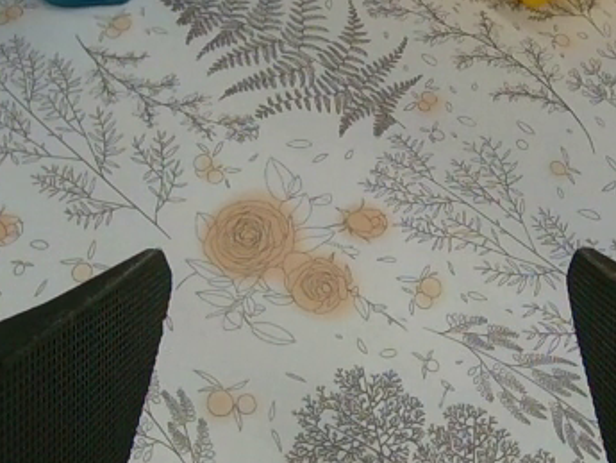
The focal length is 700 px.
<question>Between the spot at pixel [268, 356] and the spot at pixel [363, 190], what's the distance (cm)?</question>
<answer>9cm</answer>
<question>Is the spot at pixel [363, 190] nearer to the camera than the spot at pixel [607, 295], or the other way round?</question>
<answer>the spot at pixel [607, 295]</answer>
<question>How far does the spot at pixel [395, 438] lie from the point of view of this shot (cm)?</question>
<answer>30cm</answer>
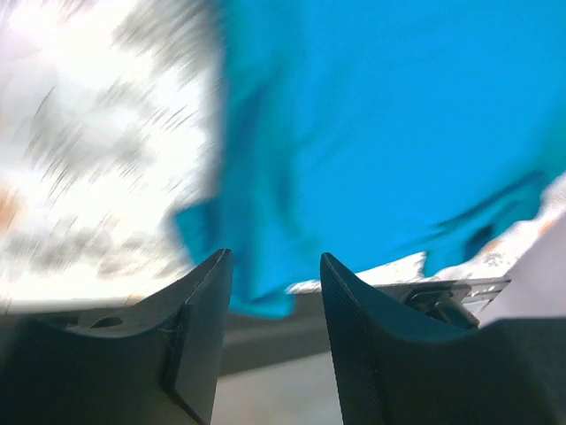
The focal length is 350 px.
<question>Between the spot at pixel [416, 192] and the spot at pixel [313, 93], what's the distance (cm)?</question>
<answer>17cm</answer>
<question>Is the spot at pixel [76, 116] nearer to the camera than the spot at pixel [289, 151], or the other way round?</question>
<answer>the spot at pixel [76, 116]</answer>
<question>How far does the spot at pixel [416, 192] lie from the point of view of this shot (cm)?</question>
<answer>32cm</answer>
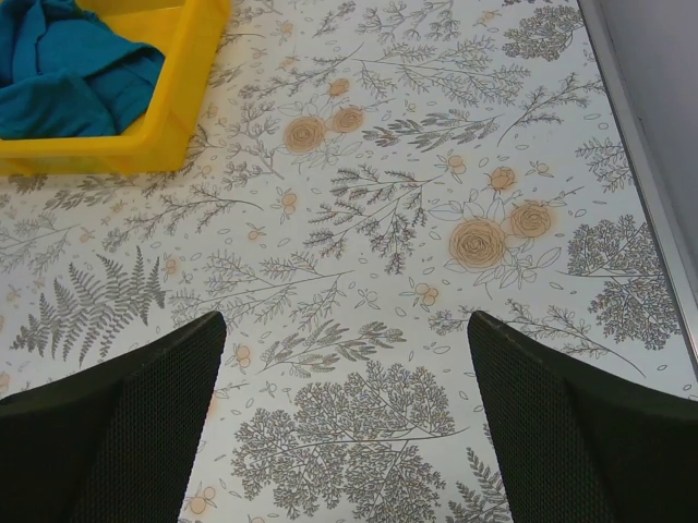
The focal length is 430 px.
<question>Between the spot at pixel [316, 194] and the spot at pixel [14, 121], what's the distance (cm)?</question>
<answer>29cm</answer>
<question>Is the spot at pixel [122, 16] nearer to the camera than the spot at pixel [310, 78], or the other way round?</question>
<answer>the spot at pixel [310, 78]</answer>
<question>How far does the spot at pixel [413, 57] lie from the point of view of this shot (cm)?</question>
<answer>38cm</answer>
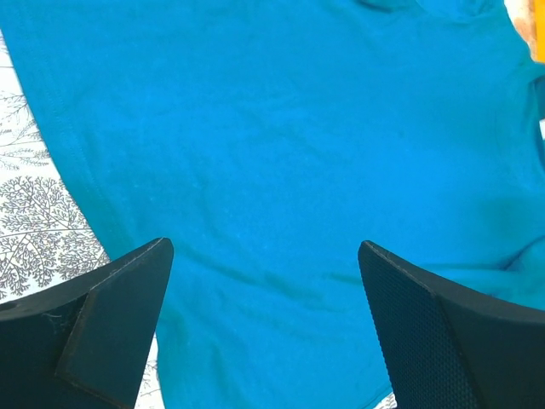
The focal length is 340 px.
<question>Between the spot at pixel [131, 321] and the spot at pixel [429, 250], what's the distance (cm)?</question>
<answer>36cm</answer>
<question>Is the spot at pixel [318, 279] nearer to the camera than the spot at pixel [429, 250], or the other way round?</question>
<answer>the spot at pixel [318, 279]</answer>
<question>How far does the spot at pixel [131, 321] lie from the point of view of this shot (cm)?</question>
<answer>11cm</answer>
